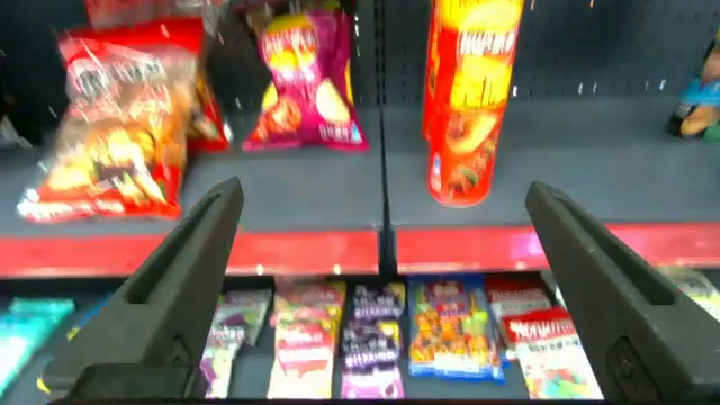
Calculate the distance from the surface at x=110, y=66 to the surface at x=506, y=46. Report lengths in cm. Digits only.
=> 44.1
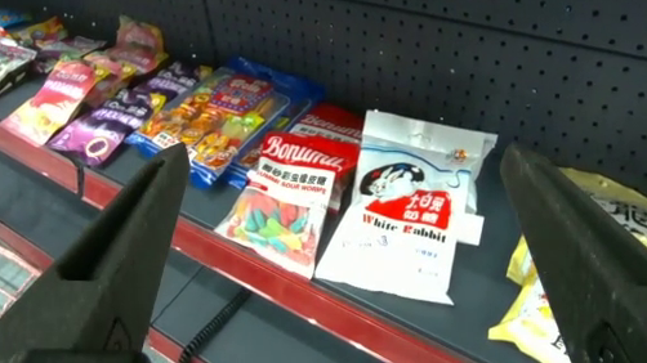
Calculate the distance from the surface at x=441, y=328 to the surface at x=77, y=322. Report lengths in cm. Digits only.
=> 39.7
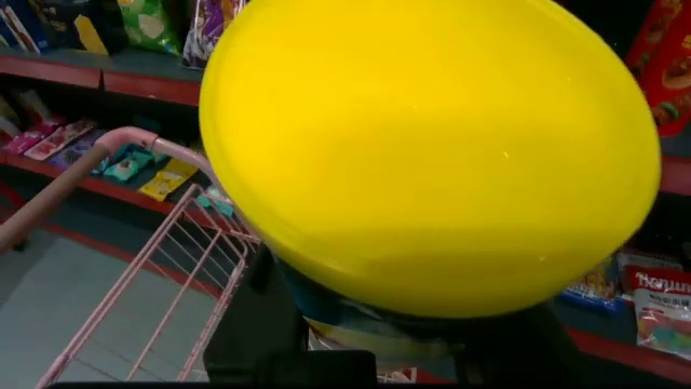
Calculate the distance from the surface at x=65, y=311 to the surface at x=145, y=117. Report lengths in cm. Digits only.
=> 95.0
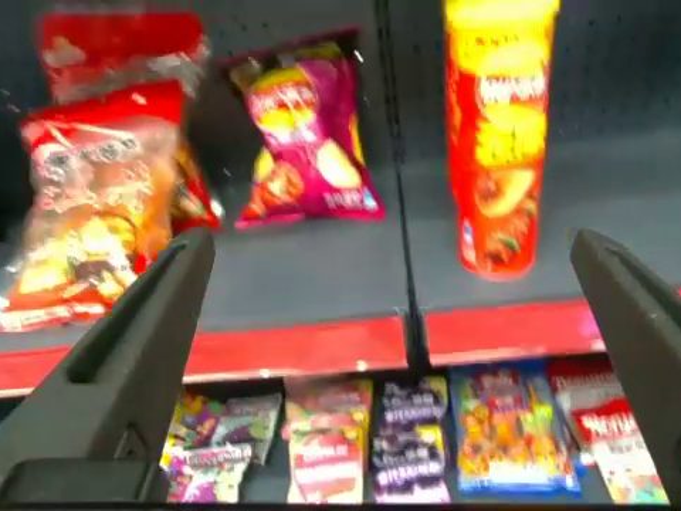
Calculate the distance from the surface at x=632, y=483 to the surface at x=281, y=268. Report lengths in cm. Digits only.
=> 54.7
